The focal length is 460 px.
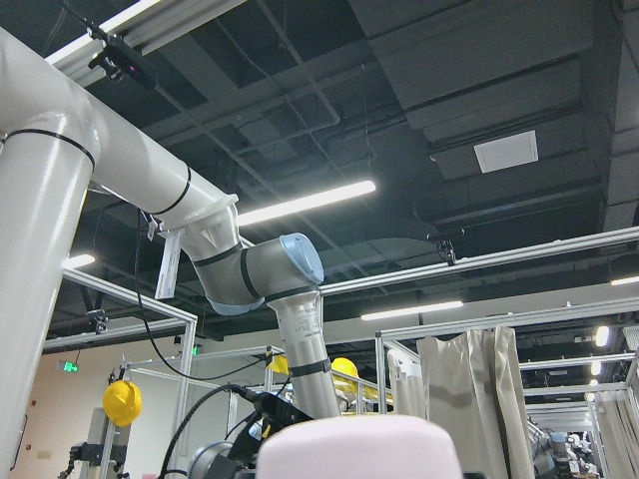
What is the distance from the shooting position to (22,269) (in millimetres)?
578

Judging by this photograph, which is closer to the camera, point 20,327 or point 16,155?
point 20,327

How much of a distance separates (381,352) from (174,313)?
98.9 centimetres

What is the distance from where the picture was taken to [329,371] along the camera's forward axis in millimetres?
958

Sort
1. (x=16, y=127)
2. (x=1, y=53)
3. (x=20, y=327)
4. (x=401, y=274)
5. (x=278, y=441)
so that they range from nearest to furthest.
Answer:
(x=278, y=441) → (x=20, y=327) → (x=1, y=53) → (x=16, y=127) → (x=401, y=274)

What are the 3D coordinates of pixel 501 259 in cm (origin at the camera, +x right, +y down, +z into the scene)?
(58.0, 7.0, 148.1)

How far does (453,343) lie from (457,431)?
362 millimetres

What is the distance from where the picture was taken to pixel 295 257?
94.6 centimetres

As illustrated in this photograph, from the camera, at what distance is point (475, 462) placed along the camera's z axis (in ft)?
5.948

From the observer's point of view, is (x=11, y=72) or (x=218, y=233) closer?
(x=11, y=72)

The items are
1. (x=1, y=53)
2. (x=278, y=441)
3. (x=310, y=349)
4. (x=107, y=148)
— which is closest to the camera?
(x=278, y=441)

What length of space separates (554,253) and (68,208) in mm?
1327

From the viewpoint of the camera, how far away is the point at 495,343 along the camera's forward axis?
189.4 cm

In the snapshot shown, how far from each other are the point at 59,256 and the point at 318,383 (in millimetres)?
527

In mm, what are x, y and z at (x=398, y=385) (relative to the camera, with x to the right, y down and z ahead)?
(397, 751, 2347)

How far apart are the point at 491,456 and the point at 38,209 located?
69.35 inches

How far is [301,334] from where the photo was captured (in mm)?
936

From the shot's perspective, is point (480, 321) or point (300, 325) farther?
point (480, 321)

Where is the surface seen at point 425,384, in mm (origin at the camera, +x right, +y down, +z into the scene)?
(464, 648, 2038)

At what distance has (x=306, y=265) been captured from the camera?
949 mm

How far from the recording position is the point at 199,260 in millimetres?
963

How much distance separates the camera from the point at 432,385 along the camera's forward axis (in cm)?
202.0

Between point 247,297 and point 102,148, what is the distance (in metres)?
0.415
